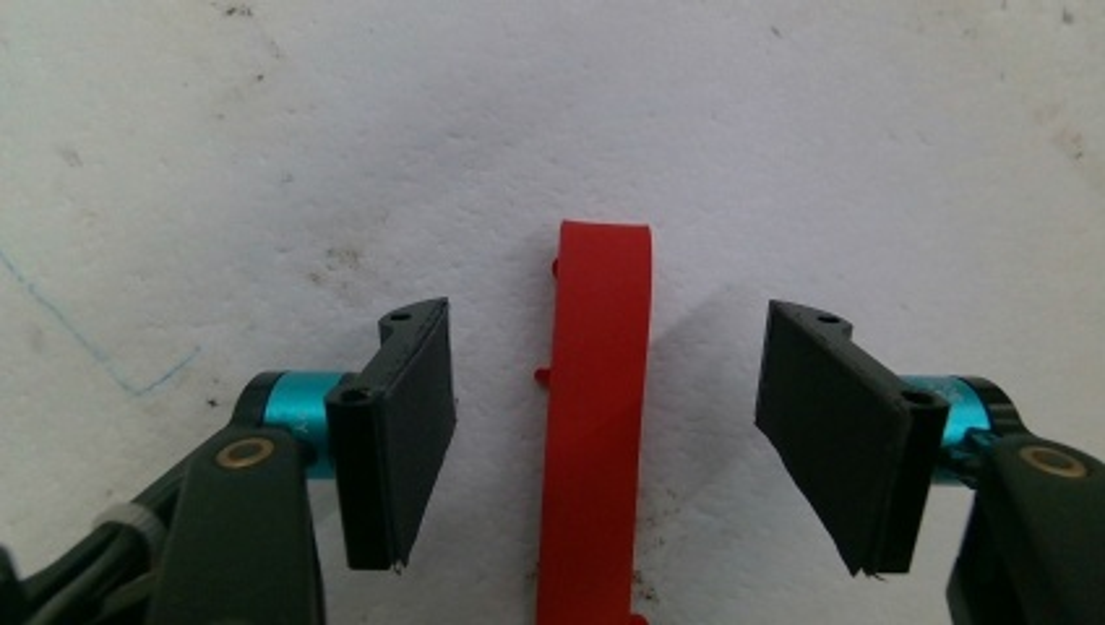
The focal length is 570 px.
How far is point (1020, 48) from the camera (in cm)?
13.0
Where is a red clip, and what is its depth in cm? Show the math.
Position in the image: (598, 417)
Edges: (547, 422), (638, 424)
Size in pixels = sqrt((638 - 547)**2 + (424 - 422)**2) = 91 px
Actual size ~ 1.6 cm
Distance from the camera = focal length * actual size / size in pixels = 570 * 1.6 / 91 = 10.0 cm
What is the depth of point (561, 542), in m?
0.096
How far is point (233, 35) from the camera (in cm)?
10.7
